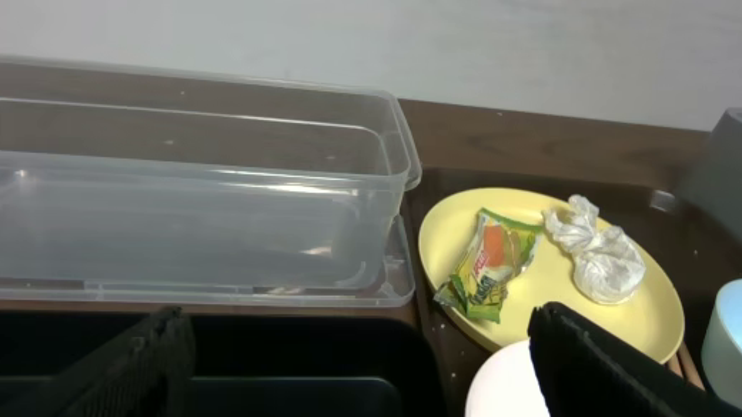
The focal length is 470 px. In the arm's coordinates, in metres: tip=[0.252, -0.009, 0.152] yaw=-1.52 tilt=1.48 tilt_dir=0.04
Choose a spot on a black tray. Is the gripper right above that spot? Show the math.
Black tray: pixel (300, 364)
Spot straight below the gripper: below the picture
Gap right in the picture ≈ -0.010 m
Gap up in the picture ≈ 0.098 m
Picture right, in the arm's axes = (cos(yaw), sin(yaw)) = (cos(-1.52), sin(-1.52)) = (0.051, -0.999)
Picture up, in the arm's axes = (-sin(yaw), cos(yaw)) = (0.999, 0.051)
Move = gap right × picture right + gap up × picture up = -0.010 × (0.051, -0.999) + 0.098 × (0.999, 0.051) = (0.097, 0.015) m
New position = tip + move = (0.252, -0.009) + (0.097, 0.015) = (0.349, 0.006) m
Distance to move = √(0.097² + 0.015²) = 0.098 m
Lined up (within 0.02 m)? 0.098 ≥ 0.02, so no
